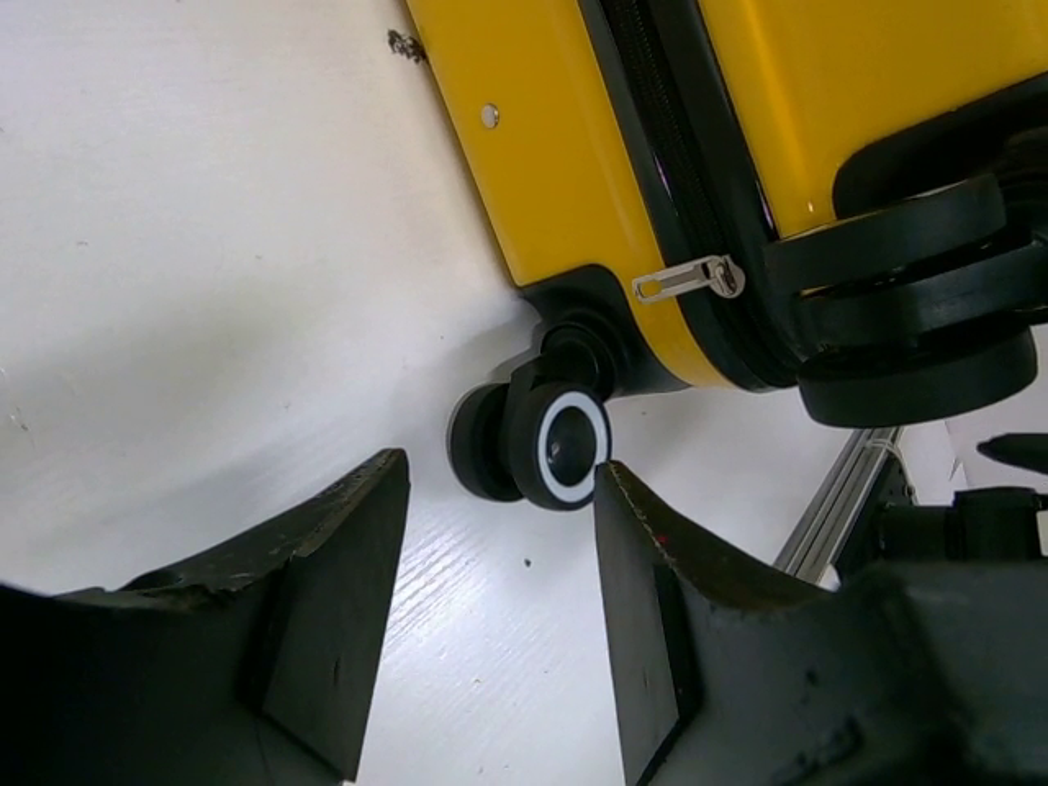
For my lab report, what is the width of the black caster wheel located at (976, 364)? No need to be exact. Answer: 18 mm
